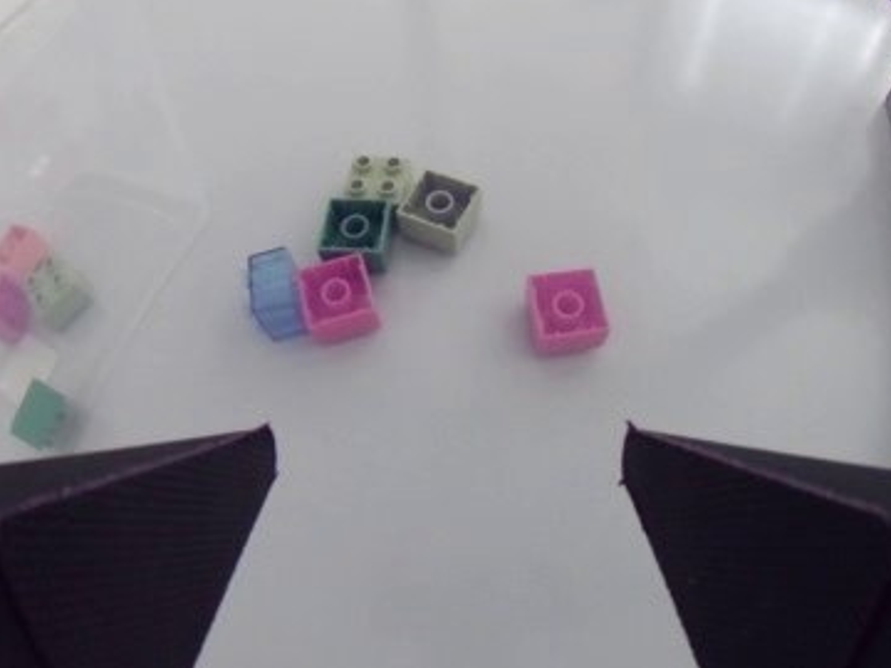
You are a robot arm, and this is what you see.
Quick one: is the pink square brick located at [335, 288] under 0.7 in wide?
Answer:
Nope.
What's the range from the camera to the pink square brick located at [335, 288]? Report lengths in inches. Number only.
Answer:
10.1
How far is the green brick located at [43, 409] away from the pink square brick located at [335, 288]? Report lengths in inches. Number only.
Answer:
6.4
